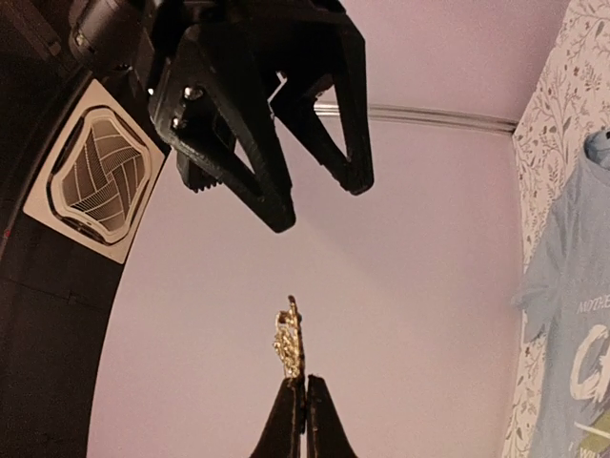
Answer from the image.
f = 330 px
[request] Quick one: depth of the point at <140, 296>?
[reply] around 74.6 cm
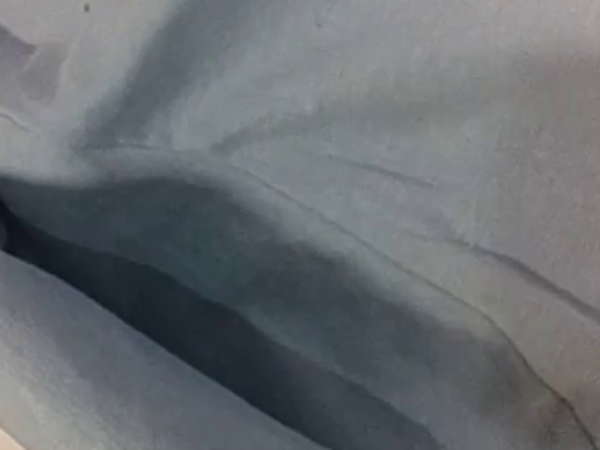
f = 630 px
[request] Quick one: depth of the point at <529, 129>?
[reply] around 8.9 cm
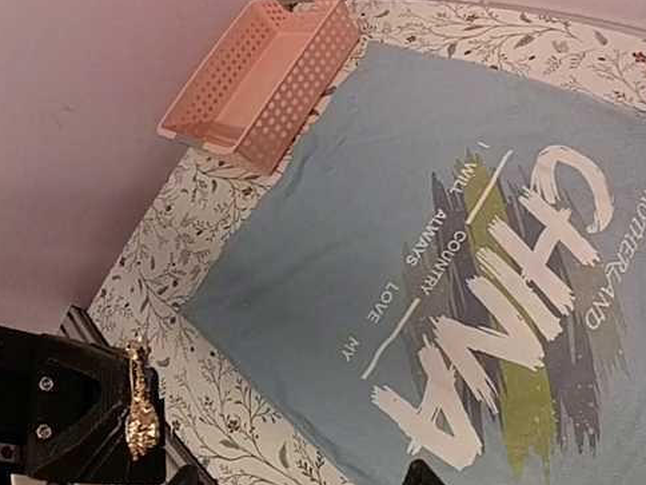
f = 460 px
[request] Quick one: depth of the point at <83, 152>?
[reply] around 65.9 cm
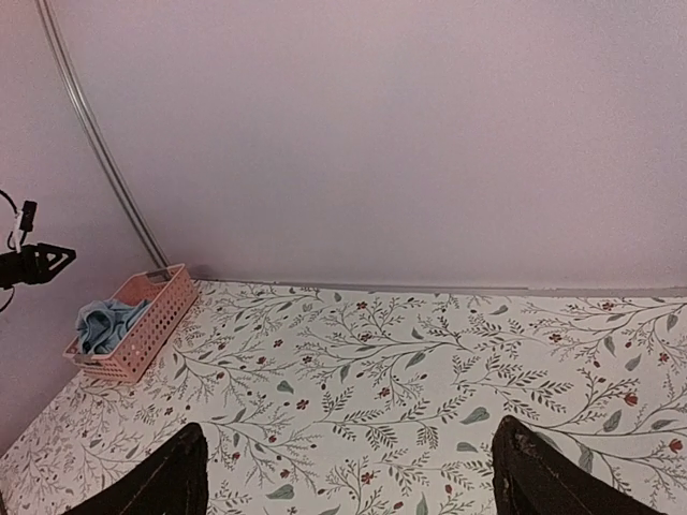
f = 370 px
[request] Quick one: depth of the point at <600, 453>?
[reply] around 25.3 cm
